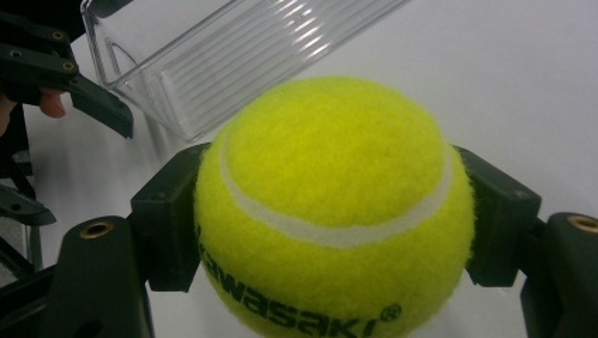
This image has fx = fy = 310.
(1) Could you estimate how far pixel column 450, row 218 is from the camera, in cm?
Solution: About 6.4 centimetres
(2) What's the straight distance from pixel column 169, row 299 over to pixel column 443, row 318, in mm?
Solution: About 153 millimetres
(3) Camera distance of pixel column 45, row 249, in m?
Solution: About 0.233 metres
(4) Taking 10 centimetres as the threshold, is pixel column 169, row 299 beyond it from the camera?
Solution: Yes
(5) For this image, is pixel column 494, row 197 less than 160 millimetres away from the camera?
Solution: Yes
